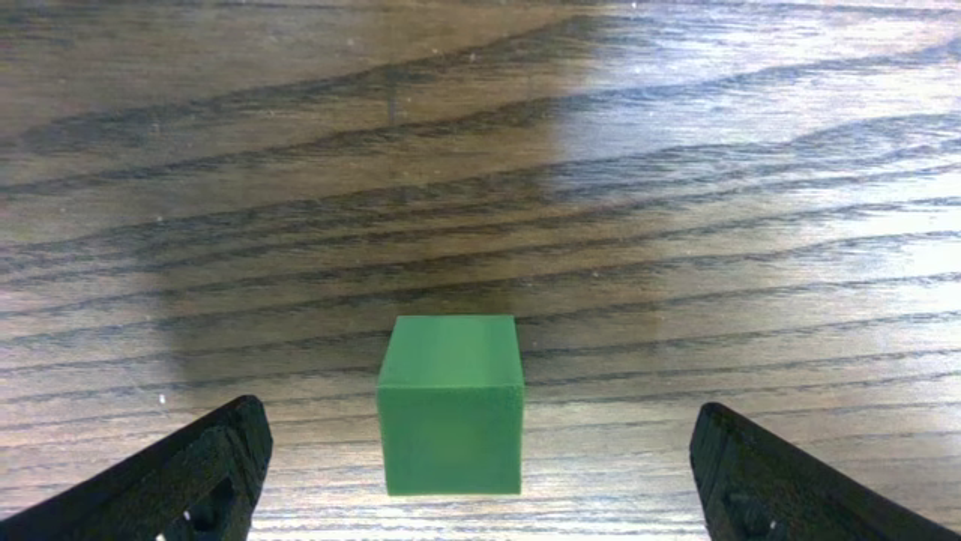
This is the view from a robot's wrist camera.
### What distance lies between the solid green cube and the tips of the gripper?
About 1.6 cm

